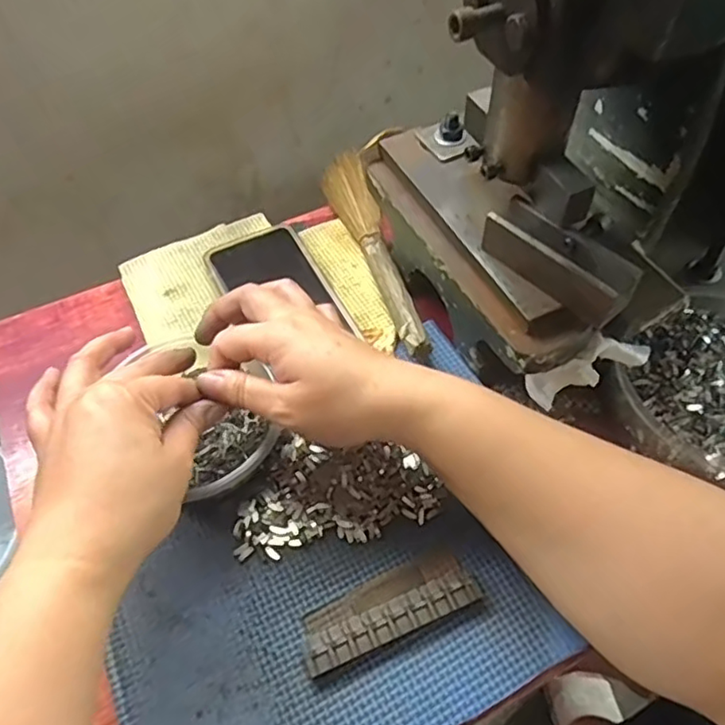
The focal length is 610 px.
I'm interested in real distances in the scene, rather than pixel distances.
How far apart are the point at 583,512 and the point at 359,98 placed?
501mm

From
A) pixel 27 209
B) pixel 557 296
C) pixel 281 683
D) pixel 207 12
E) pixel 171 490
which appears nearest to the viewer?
pixel 171 490

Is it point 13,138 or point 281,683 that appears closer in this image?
point 281,683

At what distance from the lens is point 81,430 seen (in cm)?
27.7

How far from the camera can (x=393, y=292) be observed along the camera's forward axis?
450 mm

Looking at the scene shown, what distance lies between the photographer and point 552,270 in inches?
13.68

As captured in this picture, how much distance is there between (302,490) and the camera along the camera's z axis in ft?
1.23

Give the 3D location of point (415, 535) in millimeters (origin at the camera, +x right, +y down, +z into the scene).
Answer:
(31, 102, 361)

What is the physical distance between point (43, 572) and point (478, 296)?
0.27 metres

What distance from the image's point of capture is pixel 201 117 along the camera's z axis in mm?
602

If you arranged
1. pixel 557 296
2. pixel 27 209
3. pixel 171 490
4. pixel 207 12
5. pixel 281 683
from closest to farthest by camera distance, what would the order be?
1. pixel 171 490
2. pixel 281 683
3. pixel 557 296
4. pixel 207 12
5. pixel 27 209

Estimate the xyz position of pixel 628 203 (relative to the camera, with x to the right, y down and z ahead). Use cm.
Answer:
(17.9, -10.7, 41.4)

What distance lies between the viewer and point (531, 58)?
29.1 centimetres

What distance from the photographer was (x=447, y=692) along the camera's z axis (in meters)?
0.32

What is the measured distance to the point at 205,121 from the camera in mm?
606

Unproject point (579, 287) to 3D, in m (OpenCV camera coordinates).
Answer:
(0.120, -0.041, 0.338)

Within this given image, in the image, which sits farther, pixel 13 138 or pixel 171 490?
pixel 13 138

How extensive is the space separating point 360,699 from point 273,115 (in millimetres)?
534

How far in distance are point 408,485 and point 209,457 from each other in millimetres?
122

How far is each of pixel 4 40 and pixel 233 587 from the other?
47.9cm

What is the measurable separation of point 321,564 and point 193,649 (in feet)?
0.27

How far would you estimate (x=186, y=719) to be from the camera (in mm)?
312

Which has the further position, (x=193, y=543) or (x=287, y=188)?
(x=287, y=188)
